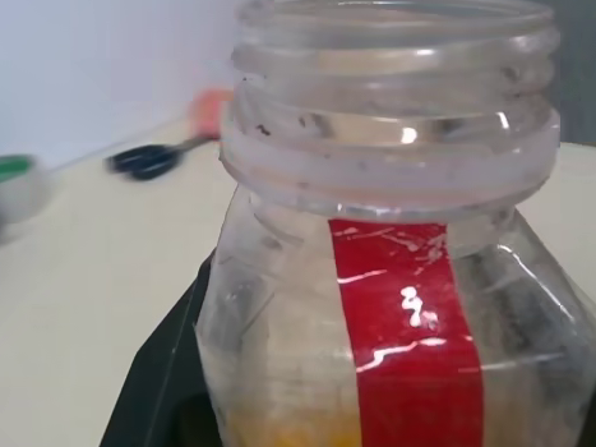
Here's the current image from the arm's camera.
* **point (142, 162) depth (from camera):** 61cm
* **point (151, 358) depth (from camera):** 7cm
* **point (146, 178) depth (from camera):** 60cm
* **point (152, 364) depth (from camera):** 7cm
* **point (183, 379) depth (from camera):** 6cm
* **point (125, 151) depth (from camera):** 65cm
